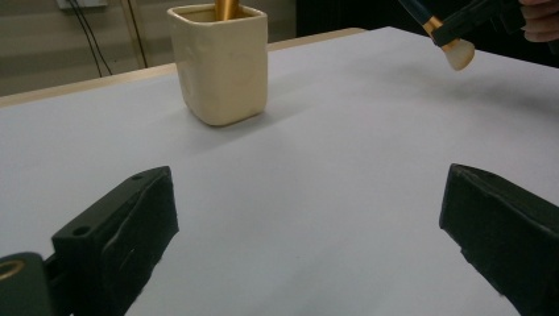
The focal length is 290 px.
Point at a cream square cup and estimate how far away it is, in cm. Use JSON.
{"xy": [220, 49], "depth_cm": 26.1}
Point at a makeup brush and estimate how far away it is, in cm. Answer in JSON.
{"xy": [459, 49], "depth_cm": 34.7}
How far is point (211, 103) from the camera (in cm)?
29.2
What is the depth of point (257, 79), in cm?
30.5
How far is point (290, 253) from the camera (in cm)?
19.5
